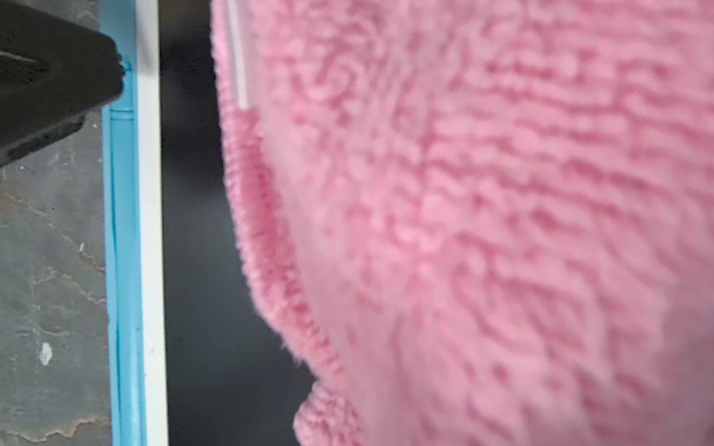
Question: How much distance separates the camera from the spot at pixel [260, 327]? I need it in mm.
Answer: 144

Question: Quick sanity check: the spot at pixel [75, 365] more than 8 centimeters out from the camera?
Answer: yes

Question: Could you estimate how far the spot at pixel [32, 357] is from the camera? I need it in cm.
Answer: 19.9

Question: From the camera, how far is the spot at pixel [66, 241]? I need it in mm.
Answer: 180

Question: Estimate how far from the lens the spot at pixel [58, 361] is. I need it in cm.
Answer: 19.2

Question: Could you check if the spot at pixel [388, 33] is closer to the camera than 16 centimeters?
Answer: yes

